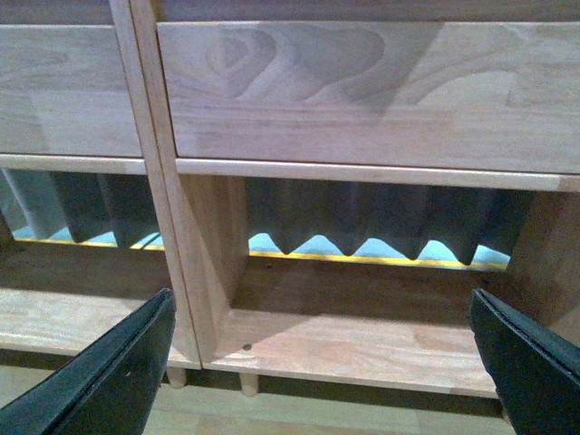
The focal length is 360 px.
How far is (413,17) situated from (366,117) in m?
0.091

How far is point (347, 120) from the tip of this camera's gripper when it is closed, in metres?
0.279

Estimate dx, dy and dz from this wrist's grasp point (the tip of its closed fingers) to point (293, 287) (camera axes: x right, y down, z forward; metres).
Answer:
(-0.001, 0.117, 0.661)

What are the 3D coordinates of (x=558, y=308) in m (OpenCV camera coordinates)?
(0.426, 0.138, 0.566)

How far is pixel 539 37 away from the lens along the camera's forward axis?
30.3cm

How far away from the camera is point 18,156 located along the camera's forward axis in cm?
41.9

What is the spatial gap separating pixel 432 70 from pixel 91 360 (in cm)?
34.2

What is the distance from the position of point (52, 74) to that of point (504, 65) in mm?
435

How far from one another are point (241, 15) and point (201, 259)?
30.9 cm

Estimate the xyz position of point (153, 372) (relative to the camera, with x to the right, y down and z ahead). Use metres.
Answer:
(-0.033, 0.037, 0.088)

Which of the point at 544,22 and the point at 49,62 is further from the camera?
the point at 49,62

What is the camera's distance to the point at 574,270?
21.24 inches

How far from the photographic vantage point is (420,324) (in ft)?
2.202

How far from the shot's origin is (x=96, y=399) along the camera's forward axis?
6.7 cm

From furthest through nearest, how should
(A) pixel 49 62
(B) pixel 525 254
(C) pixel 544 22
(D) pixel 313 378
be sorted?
(B) pixel 525 254
(D) pixel 313 378
(A) pixel 49 62
(C) pixel 544 22

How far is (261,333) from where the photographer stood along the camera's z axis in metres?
0.651

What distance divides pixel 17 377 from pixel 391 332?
756mm

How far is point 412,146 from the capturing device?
0.358 metres

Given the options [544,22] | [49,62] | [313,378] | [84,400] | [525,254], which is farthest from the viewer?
[525,254]

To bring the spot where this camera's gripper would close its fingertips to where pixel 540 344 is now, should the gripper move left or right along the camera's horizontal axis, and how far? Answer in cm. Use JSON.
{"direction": "right", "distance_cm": 4.5}

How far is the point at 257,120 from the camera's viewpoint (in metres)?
0.360

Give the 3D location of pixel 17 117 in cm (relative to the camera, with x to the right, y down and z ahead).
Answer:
(-30.1, -11.5, 39.5)

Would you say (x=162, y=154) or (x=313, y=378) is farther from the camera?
(x=313, y=378)

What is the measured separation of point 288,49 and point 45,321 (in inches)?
26.47

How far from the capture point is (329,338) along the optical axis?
2.100 ft

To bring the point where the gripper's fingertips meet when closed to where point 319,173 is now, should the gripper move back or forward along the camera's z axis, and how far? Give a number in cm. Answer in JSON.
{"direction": "forward", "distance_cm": 28.2}

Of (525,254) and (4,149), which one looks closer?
(4,149)
